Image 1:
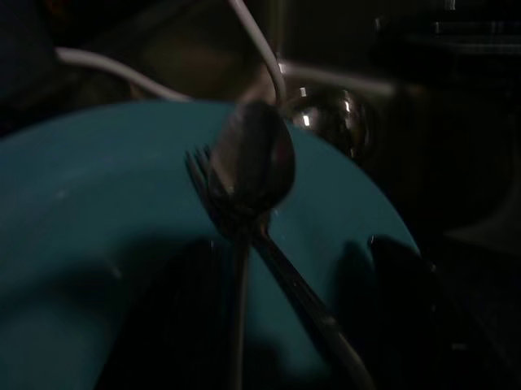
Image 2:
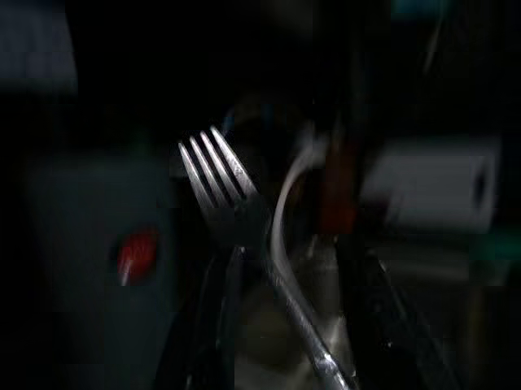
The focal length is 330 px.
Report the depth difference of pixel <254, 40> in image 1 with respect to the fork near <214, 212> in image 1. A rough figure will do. 141 mm
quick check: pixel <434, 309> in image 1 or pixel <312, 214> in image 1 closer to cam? pixel <434, 309> in image 1
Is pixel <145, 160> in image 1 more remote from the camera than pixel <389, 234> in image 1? yep
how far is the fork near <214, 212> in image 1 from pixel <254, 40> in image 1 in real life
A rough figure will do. 196 mm
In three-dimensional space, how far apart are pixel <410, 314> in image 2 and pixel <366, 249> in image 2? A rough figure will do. 24 mm
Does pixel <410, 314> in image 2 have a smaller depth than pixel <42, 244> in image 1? yep
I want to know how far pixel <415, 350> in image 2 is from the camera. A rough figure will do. 65 mm
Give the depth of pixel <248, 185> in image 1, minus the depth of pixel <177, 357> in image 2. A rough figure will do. 64 mm
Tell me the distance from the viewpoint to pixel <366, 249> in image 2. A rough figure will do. 95 mm
